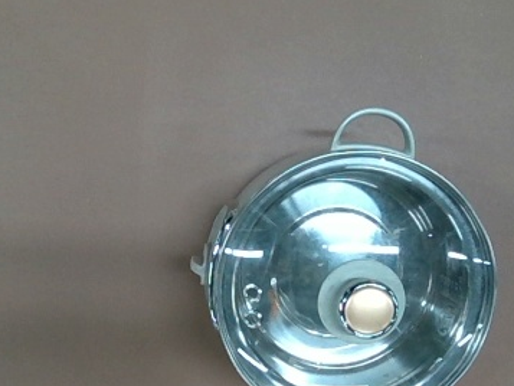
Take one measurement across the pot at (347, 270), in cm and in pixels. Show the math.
True size ≈ 23.7 cm
Opposite edges: (233, 362), (471, 207)
Apparent size = √((471 - 233)² + (362 - 207)²) = 284 px
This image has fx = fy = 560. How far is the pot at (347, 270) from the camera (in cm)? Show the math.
Distance from the camera = focal length × true size / apparent size = 560 × 23.7 / 284 = 46.7 cm
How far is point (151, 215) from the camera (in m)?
0.58
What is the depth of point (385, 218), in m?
0.56
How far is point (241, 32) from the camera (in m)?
0.56
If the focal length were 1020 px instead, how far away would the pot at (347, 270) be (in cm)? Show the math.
Distance from the camera = focal length × true size / apparent size = 1020 × 23.7 / 284 = 85.1 cm
